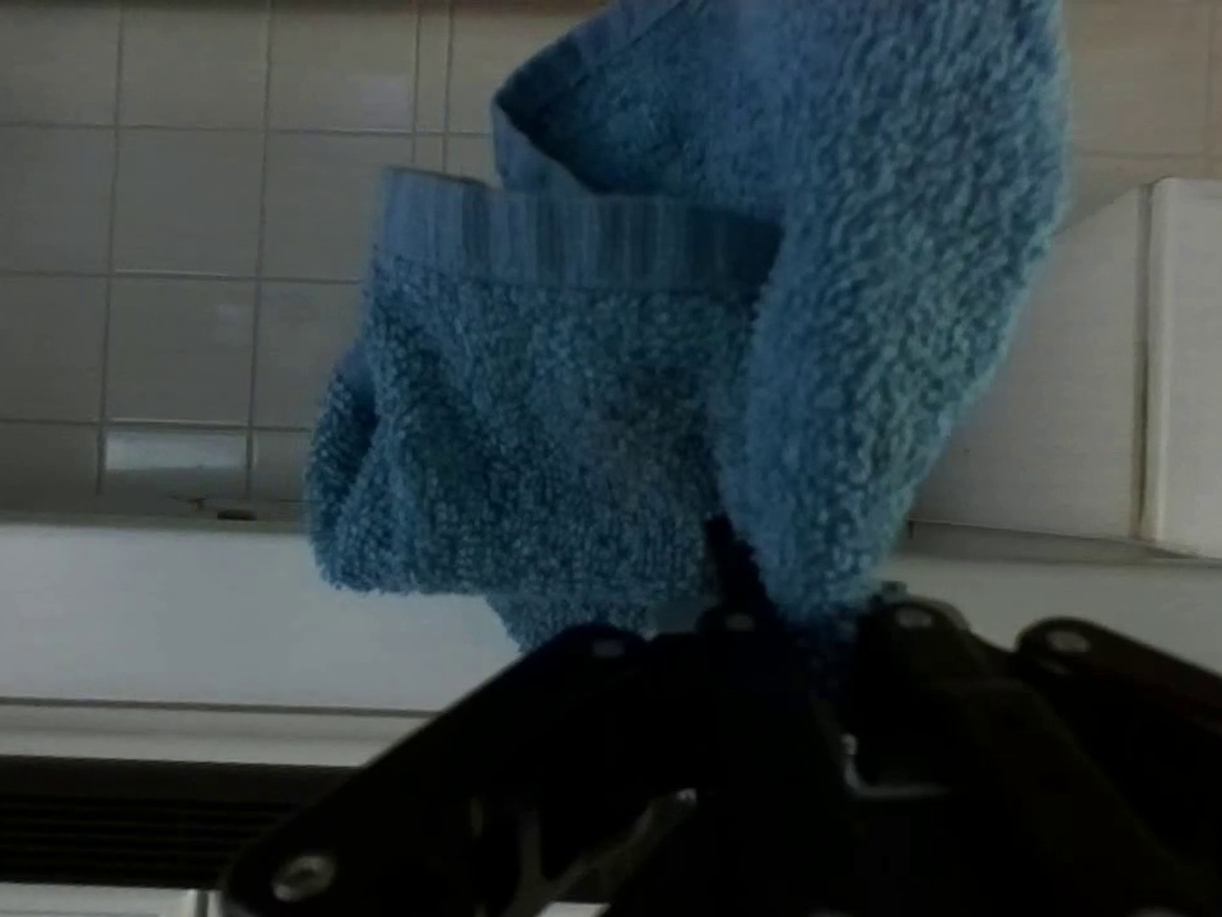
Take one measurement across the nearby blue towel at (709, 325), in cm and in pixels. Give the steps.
Actual size ≈ 10.3 cm
Edge pixels: (360, 325), (1012, 325)
Size in pixels = 1012 − 360 = 652 px
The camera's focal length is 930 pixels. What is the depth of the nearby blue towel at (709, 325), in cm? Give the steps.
Distance from the camera = focal length × actual size ÷ size in pixels = 930 × 10.3 ÷ 652 = 14.7 cm
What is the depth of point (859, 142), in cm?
11.7
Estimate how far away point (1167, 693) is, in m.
0.108
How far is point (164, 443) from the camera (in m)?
0.695
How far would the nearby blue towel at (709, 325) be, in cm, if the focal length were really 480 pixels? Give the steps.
Distance from the camera = focal length × actual size ÷ size in pixels = 480 × 10.3 ÷ 652 = 7.6 cm
